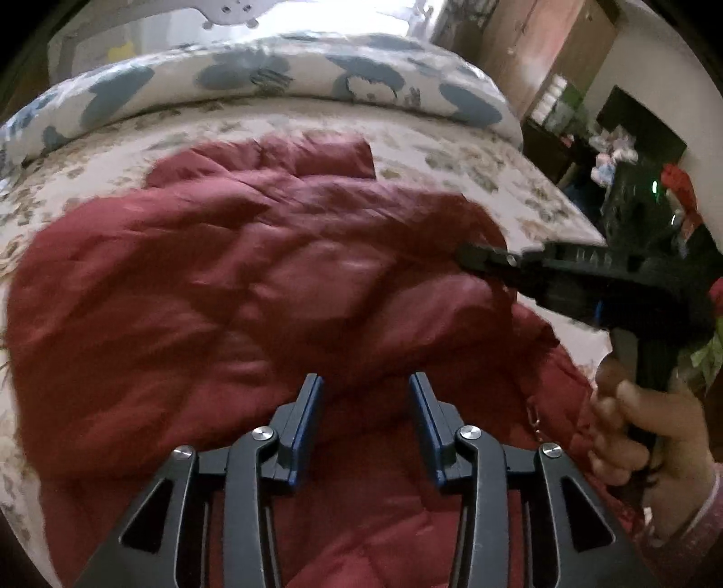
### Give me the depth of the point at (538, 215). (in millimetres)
455 millimetres.

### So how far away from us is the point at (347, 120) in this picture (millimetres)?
Around 536 millimetres.

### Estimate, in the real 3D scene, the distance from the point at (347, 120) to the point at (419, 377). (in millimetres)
Roughly 618 millimetres.

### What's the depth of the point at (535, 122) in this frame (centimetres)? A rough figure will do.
Somewhere near 144 centimetres.

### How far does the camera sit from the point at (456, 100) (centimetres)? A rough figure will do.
Depth: 71 centimetres.

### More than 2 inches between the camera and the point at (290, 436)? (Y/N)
Y

